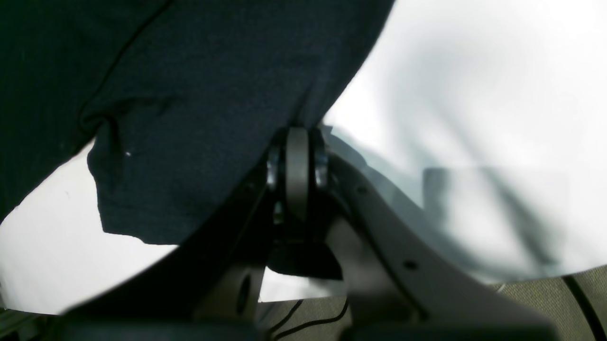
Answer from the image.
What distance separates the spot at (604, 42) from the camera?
The depth is 9.0 cm.
